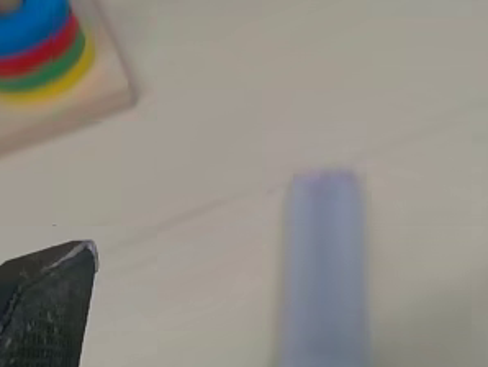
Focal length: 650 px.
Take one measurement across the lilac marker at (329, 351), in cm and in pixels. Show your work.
Real span ≈ 2.7 cm
Endpoints: (280, 351), (369, 351)
Span in pixels = 369 − 280 = 89 px
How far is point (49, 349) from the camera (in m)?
0.081
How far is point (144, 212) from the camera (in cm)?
24.9
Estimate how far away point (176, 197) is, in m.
0.250
